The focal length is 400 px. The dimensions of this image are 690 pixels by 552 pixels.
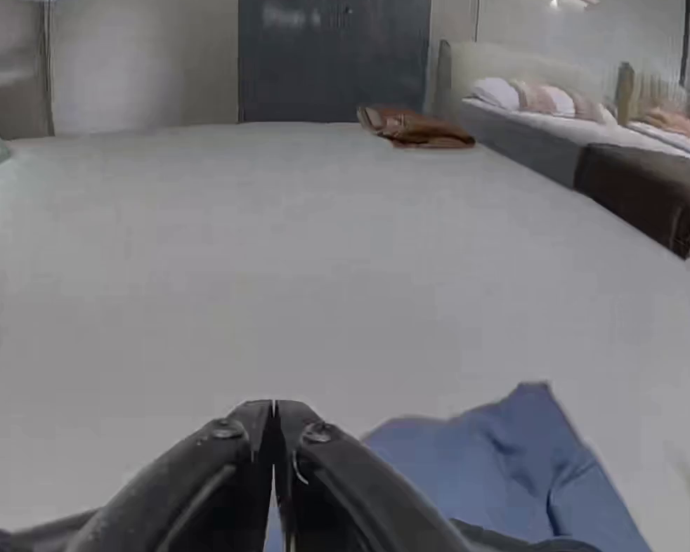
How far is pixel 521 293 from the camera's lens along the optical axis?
1.525 ft

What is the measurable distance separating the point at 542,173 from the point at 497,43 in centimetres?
160.3

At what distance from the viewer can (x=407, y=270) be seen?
48.5 cm

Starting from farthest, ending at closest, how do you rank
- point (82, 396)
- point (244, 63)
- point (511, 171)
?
point (244, 63) > point (511, 171) > point (82, 396)

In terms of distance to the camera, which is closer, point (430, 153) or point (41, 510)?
point (41, 510)

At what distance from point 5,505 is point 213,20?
2820mm

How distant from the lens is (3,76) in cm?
142.0

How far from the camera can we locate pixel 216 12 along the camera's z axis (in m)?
2.171

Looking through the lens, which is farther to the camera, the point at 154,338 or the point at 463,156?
the point at 463,156

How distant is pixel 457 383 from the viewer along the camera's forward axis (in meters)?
0.330

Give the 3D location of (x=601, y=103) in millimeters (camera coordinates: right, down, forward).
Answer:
(2540, -1553, 3153)

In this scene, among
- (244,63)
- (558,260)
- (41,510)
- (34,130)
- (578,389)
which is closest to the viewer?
(41,510)

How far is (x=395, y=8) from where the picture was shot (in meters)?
2.517

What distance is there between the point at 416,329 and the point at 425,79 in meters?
3.017

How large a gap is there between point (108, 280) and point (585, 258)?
26.21 inches

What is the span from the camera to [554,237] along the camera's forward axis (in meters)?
0.623

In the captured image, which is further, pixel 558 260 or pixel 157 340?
pixel 558 260

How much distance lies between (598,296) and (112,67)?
2.861 metres

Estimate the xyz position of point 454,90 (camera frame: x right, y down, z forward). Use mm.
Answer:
(863, -1362, 2748)

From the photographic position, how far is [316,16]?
240.2 cm

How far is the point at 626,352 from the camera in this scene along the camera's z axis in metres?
0.378

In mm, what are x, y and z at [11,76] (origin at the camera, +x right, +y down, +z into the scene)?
(-1853, -1110, 1507)

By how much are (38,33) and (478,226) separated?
9.234 ft
